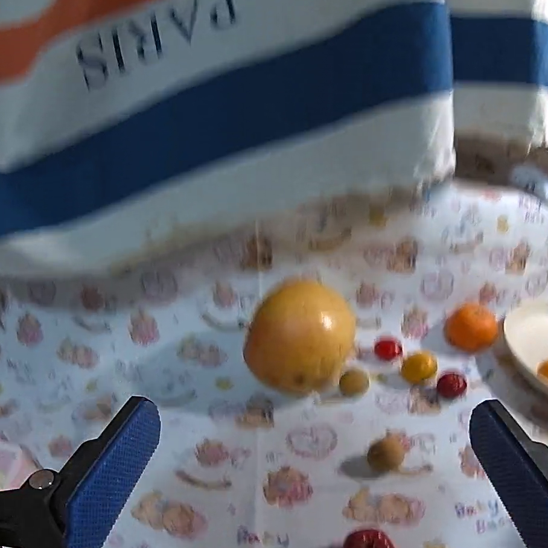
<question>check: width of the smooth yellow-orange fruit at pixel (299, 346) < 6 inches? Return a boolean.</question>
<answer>true</answer>
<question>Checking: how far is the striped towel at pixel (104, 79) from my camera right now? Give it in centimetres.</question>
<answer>19.7 centimetres from the camera.</answer>
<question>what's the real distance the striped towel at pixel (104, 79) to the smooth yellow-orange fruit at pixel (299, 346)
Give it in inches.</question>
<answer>Around 9.2 inches.</answer>
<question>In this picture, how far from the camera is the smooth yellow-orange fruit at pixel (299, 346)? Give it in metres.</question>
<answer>Somewhere near 0.244 metres.</answer>
